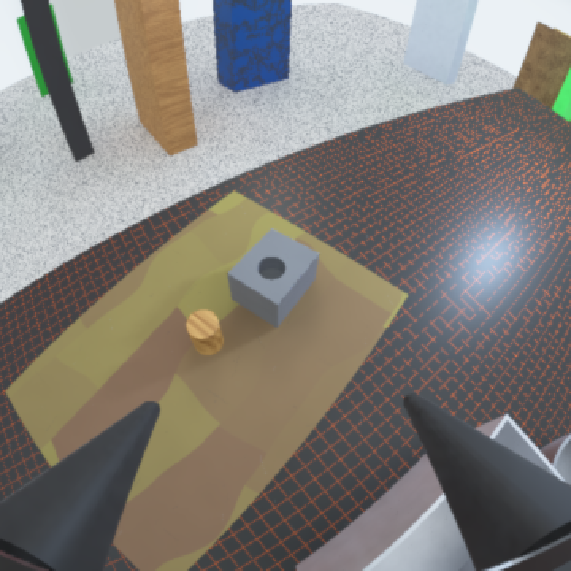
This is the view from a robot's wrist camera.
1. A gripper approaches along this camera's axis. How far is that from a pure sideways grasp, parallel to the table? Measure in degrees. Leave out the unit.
56
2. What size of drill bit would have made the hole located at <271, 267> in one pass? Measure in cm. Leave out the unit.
2.6
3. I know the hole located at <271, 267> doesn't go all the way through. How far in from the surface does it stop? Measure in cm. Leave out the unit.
1.8
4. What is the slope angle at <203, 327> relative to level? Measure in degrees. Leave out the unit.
1
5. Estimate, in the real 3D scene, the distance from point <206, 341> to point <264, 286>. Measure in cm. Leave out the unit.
6.9
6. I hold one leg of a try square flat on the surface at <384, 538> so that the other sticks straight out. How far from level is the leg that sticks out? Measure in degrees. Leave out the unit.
0
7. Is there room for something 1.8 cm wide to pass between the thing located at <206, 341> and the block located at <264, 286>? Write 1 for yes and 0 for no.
1
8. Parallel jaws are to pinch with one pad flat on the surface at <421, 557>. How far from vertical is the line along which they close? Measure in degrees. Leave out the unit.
0
